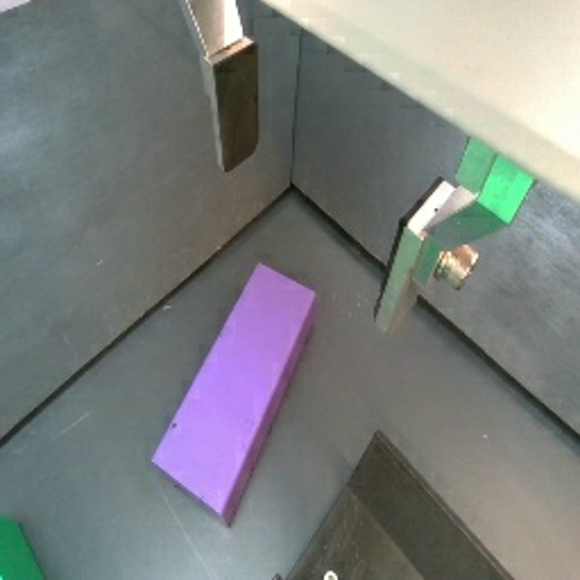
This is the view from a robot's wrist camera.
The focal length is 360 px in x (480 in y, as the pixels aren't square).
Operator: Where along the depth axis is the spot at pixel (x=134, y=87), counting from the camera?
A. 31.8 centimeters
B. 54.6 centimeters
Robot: A
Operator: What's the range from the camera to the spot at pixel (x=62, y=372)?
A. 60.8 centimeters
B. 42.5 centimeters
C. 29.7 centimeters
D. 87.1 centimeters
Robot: C
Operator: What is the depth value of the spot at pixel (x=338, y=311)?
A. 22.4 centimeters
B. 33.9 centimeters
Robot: B
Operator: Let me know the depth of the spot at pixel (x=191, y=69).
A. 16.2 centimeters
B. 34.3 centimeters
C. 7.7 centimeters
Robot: B
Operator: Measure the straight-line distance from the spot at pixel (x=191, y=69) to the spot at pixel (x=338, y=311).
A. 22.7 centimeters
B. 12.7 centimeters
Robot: A
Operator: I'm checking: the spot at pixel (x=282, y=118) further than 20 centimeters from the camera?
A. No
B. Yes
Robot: B
